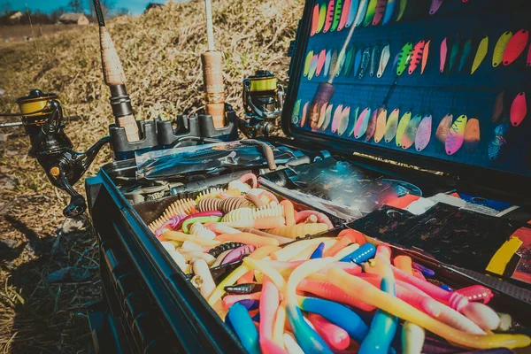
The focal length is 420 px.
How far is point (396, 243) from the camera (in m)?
0.254
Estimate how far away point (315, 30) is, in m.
0.441
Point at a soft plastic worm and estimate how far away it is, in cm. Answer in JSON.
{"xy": [299, 230], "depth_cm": 28.5}
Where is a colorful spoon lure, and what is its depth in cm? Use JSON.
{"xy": [456, 135], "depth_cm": 31.8}
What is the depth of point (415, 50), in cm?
34.4
